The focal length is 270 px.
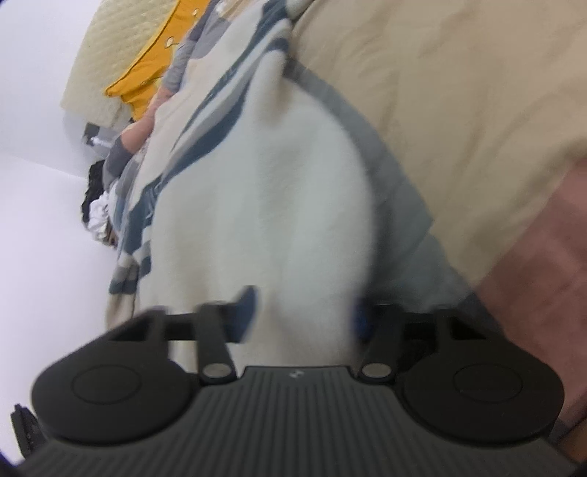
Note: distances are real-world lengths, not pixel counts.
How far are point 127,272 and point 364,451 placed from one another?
1.769 feet

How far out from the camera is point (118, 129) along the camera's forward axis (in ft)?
3.63

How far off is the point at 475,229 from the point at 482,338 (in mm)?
55

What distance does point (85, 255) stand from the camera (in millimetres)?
1083

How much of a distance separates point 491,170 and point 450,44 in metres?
0.09

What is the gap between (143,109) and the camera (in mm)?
872

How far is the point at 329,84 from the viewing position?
187mm

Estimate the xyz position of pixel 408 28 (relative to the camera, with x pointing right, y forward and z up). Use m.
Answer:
(0.079, 0.143, 0.140)

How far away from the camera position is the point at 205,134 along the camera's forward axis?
0.30 metres

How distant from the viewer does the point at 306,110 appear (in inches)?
7.25

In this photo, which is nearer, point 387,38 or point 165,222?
point 387,38

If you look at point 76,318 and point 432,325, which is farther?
point 76,318

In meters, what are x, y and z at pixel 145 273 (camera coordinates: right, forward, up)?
(-0.252, 0.394, -0.077)

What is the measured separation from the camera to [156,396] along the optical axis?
0.143 feet

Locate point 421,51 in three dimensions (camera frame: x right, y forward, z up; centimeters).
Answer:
(7.8, 13.3, 11.1)

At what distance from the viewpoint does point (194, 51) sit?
1.927ft

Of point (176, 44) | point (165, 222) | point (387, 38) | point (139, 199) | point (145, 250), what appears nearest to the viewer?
point (387, 38)

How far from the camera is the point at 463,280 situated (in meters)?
0.10

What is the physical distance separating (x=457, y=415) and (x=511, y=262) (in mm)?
82

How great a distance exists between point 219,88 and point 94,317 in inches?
47.54

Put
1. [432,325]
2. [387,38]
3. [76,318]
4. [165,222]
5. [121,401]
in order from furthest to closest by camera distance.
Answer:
[76,318] → [165,222] → [387,38] → [432,325] → [121,401]

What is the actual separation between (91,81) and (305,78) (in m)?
1.29

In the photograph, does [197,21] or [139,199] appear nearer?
[139,199]
